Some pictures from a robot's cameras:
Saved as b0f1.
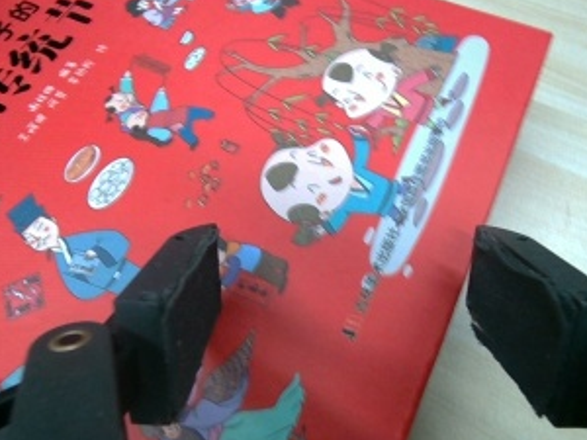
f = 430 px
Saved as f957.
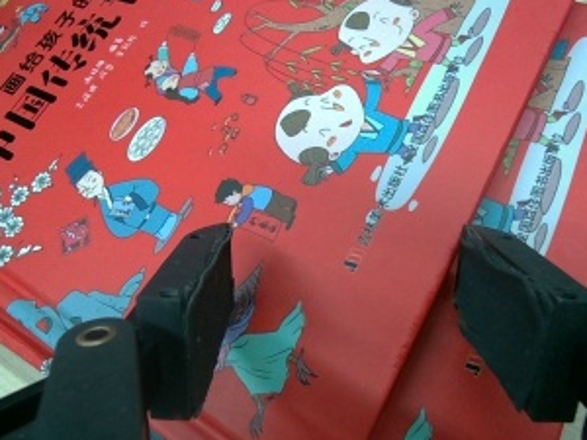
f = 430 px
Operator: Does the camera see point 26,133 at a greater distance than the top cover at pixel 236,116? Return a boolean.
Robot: True
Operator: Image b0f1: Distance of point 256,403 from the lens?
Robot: 9.8 centimeters.
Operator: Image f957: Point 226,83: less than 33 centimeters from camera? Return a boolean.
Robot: True
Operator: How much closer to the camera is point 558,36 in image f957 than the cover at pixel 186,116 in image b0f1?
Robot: 2.5 centimeters.
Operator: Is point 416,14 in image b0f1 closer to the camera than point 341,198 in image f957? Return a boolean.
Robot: False
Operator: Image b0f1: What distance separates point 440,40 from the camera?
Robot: 13.7 centimeters.
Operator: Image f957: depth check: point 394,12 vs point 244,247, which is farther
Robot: Point 394,12.
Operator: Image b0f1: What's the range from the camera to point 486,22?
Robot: 13.8 centimeters.
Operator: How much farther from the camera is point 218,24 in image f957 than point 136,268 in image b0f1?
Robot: 3.6 centimeters.
